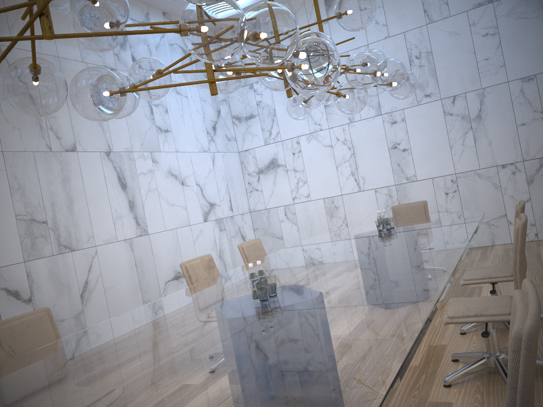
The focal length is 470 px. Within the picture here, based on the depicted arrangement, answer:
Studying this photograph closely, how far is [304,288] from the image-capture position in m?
2.83

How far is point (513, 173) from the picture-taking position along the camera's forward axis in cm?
735

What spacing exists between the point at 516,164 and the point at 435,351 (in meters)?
4.79

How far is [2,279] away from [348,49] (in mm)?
6475

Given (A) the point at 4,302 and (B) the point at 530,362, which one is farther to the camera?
(A) the point at 4,302

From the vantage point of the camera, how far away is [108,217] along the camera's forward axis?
636 cm

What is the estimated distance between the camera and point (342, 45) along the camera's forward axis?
8.42 m

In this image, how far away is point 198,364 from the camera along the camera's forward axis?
5.82 ft

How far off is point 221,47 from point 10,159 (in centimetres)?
434

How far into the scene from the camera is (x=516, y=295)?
4.64 ft

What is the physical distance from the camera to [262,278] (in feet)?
9.23

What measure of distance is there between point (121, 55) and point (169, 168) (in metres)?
1.85

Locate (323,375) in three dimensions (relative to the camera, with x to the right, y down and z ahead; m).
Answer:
(0.16, 0.53, 1.44)

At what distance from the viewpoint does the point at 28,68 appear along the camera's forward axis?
2133mm

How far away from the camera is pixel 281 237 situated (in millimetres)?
9348

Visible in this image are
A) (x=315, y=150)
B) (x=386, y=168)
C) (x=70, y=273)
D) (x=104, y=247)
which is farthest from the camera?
(x=315, y=150)

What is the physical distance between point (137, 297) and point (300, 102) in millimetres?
3924

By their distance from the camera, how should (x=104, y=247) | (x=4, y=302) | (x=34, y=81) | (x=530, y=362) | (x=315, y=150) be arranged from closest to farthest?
1. (x=530, y=362)
2. (x=34, y=81)
3. (x=4, y=302)
4. (x=104, y=247)
5. (x=315, y=150)

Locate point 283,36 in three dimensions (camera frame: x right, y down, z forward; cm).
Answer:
(5, -73, 206)

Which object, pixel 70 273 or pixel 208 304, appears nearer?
pixel 208 304

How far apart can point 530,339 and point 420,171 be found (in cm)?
723

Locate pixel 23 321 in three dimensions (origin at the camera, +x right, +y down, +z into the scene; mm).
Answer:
(-1521, 727, 2886)

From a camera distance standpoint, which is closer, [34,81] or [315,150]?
[34,81]
